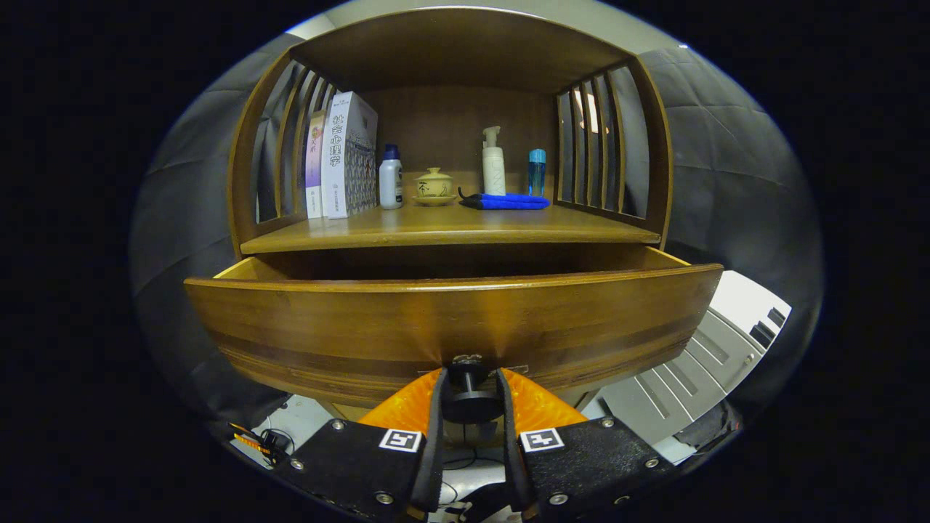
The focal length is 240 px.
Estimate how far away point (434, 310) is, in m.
0.127
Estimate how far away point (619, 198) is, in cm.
32.3
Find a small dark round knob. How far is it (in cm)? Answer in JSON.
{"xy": [468, 399], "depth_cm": 10.6}
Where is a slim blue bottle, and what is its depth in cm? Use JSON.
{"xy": [537, 173], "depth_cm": 43.9}
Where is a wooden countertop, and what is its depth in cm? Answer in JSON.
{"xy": [450, 229], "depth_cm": 22.7}
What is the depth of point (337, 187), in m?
0.292
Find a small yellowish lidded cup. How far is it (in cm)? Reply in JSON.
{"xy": [434, 184], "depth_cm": 39.6}
